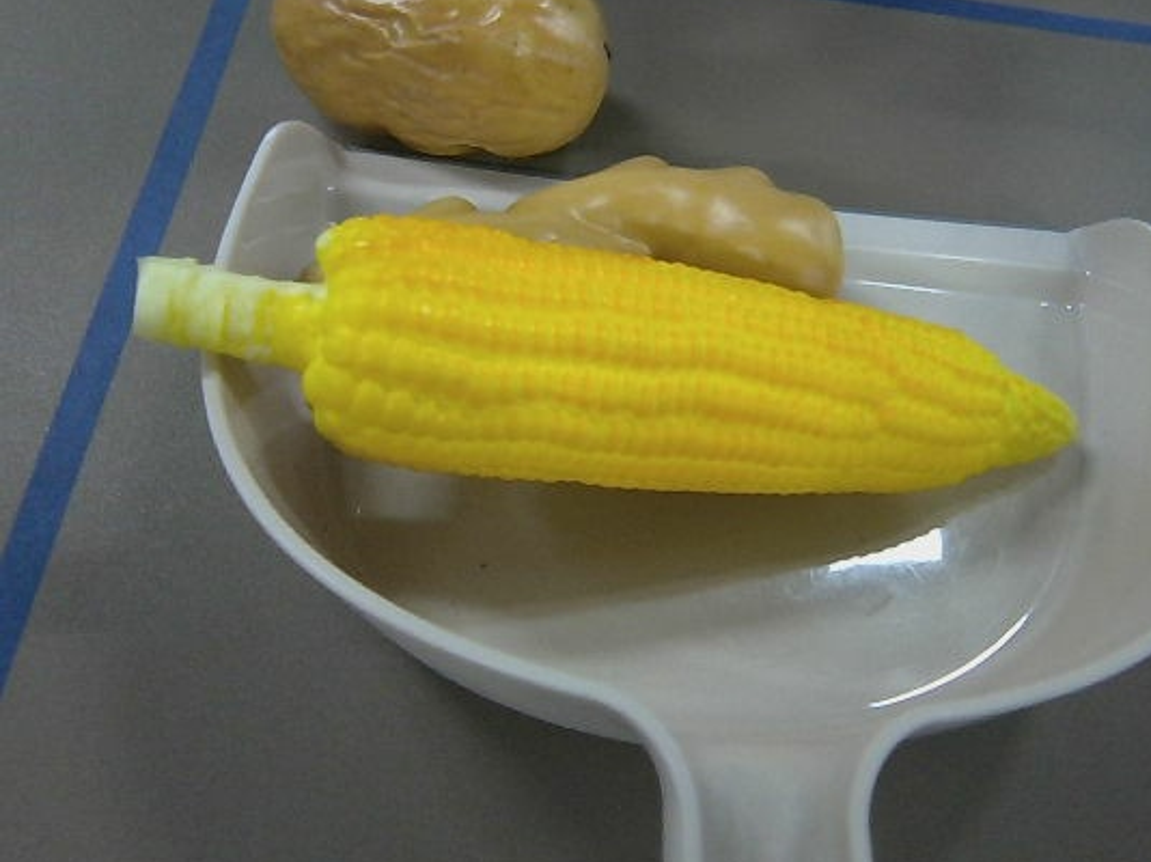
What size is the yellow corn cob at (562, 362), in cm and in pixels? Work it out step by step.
True span ≈ 21.3 cm
Edge pixels: (137, 304), (1075, 432)
Span in pixels = √((1075 - 137)² + (432 - 304)²) = 947 px
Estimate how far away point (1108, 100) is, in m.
0.34
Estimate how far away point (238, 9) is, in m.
0.31
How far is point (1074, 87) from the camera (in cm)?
34.0
